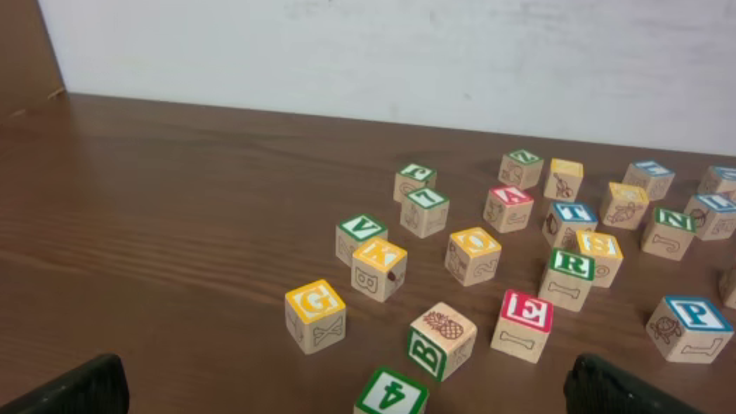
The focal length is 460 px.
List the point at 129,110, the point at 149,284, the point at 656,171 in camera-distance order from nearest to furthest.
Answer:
1. the point at 149,284
2. the point at 656,171
3. the point at 129,110

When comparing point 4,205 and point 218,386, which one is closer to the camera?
point 218,386

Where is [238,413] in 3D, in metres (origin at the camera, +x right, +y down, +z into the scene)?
(-0.074, 0.117, 0.251)

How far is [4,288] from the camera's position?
319 mm

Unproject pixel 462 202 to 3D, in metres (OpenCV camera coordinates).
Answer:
(0.092, -0.004, 0.453)

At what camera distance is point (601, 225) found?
0.432 meters

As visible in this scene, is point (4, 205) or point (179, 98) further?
point (179, 98)

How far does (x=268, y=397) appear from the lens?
261 millimetres

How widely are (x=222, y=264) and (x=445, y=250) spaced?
18.3cm

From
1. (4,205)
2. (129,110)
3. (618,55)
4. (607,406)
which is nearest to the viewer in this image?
(607,406)

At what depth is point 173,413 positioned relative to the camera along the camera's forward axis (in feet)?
0.813

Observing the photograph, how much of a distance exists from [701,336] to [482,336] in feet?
0.426

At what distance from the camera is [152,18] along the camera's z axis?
1.938 ft

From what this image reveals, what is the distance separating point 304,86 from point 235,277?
34.1cm

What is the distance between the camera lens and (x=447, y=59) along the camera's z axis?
56.5cm

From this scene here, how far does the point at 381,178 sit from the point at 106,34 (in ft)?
1.467

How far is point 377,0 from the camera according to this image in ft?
1.781

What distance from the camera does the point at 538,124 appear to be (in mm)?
590

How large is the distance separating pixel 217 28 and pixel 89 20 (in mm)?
187

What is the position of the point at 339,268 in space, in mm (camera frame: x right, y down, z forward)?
(-23, 49, 359)

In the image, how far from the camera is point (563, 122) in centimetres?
58.4

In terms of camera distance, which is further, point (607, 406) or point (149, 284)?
point (149, 284)

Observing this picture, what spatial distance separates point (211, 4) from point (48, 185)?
29.6cm
